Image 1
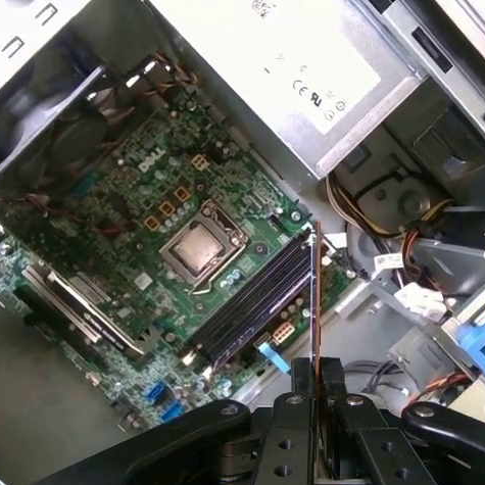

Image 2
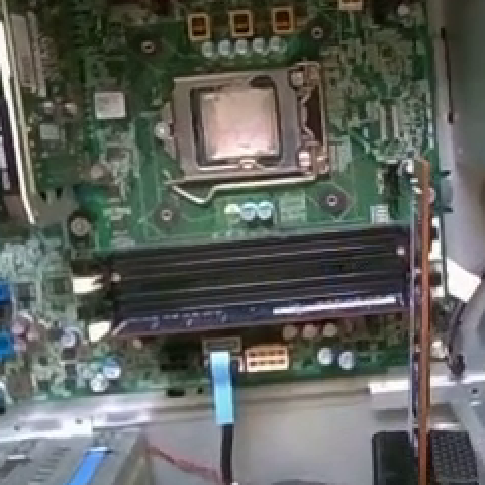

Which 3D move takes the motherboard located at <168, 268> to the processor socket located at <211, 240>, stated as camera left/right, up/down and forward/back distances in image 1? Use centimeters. Right by 3.9 centimetres, then up by 2.4 centimetres, then back by 0.3 centimetres.
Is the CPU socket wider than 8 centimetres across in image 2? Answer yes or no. No.
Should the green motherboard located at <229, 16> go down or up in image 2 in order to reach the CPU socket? Down.
